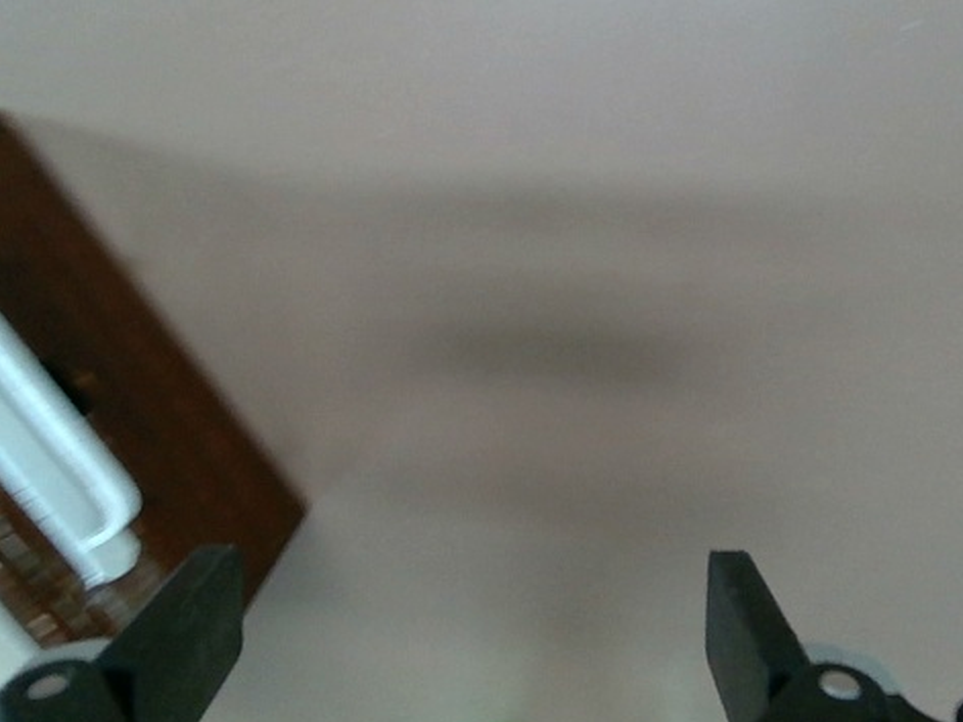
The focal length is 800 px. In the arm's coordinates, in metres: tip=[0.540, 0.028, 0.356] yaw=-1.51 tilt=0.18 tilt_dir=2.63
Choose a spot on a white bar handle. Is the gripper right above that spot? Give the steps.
White bar handle: at (3, 412)
Where the gripper would land: (558, 177)
Error right in the image ≈ -0.272 m
Error up in the image ≈ -0.090 m
Image right, in the arm's axes = (cos(yaw), sin(yaw)) = (cos(-1.51), sin(-1.51)) = (0.061, -0.998)
Image up, in the arm's axes = (-sin(yaw), cos(yaw)) = (0.998, 0.061)
Move = error right × image right + error up × image up = -0.272 × (0.061, -0.998) + (-0.090) × (0.998, 0.061) = (-0.106, 0.266) m
New position = tip + move = (0.540, 0.028) + (-0.106, 0.266) = (0.434, 0.294) m
Distance to move = √((-0.106)² + 0.266²) = 0.286 m
Lined up (within 0.02 m)? 0.286 ≥ 0.02, so no
